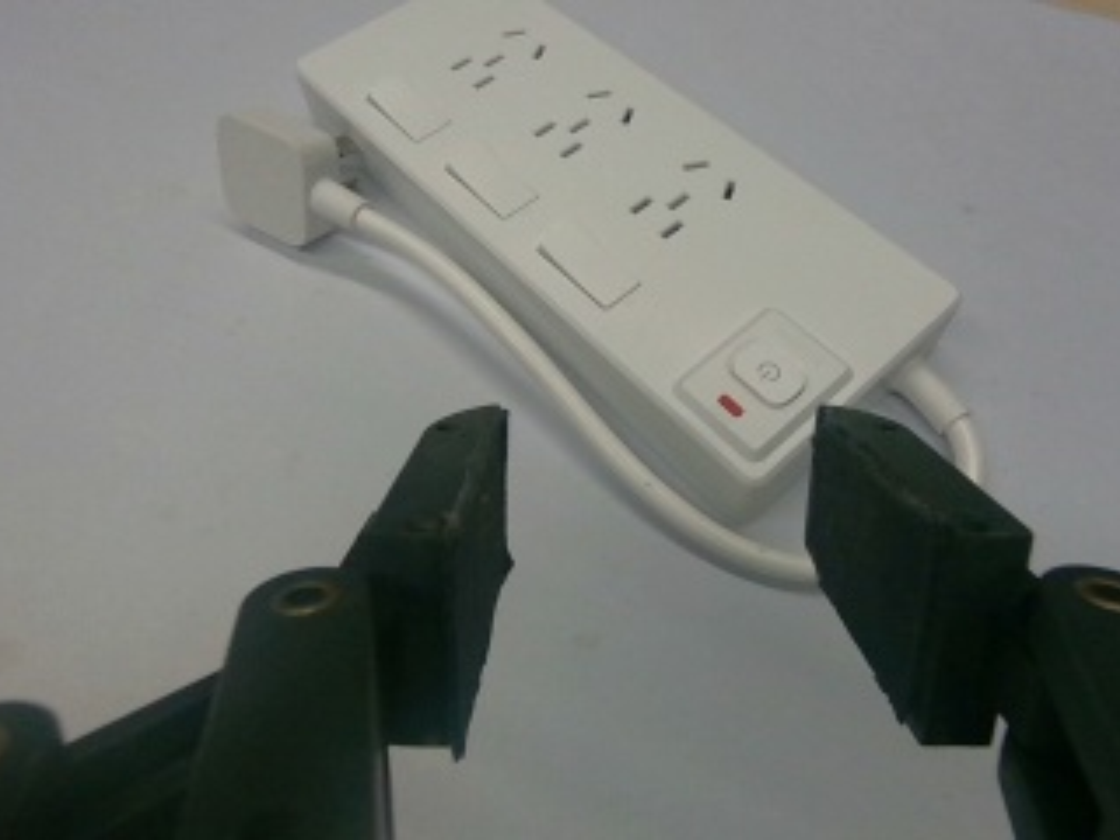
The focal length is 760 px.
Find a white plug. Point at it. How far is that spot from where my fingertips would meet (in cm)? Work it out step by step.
Where the fingertips would meet: pixel (649, 477), depth ≈ 11.2 cm
White plug: pixel (271, 173), depth ≈ 23.0 cm
Ahead = object depth - fingertip depth = 23.0 - 11.2 = 11.8 cm
Right of the fingertips ≈ -10.6 cm
Down from the fingertips ≈ -8.4 cm
Total distance = sqrt(ahead^2 + right^2 + down^2) = sqrt(11.8^2 + (-10.6)^2 + (-8.4)^2) = 17.9 cm
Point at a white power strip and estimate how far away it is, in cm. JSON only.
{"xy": [631, 225], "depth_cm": 21.7}
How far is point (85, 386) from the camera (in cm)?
22.5
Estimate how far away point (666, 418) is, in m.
0.19
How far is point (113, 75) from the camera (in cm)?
29.5
